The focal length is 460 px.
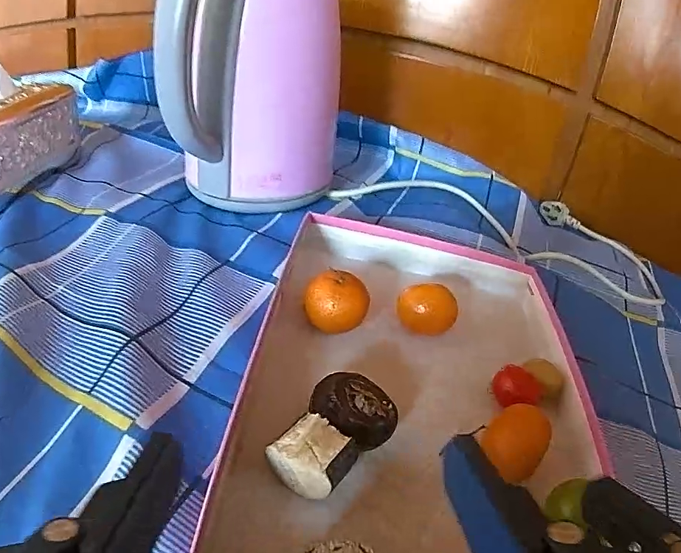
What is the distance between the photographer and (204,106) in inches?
13.11

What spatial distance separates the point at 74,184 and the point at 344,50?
1.148 ft

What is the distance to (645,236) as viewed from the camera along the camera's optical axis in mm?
499

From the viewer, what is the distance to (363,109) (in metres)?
0.542

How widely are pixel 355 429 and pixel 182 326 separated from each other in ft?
0.422

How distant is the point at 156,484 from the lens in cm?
8.6

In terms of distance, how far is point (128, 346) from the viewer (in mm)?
230

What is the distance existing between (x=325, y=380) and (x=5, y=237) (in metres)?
0.310

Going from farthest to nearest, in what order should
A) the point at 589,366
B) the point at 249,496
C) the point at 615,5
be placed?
1. the point at 615,5
2. the point at 589,366
3. the point at 249,496

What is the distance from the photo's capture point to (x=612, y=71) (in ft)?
1.384

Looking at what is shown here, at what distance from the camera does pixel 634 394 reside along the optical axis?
0.294m

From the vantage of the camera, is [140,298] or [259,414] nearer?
[259,414]

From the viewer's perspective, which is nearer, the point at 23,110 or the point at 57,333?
the point at 57,333

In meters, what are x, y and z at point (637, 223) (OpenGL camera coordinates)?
(0.385, 0.078, -0.496)

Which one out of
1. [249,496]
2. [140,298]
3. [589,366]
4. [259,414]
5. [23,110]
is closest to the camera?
[249,496]

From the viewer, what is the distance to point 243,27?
301 mm

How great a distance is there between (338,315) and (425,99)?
364 millimetres

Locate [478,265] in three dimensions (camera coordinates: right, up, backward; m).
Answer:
(0.108, 0.010, -0.345)

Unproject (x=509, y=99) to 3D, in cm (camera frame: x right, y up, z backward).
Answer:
(20.1, 21.2, -48.4)

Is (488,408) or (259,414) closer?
(259,414)

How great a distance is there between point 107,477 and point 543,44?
0.563 metres

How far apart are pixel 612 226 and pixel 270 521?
1.772 feet

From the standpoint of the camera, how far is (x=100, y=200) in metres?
0.380
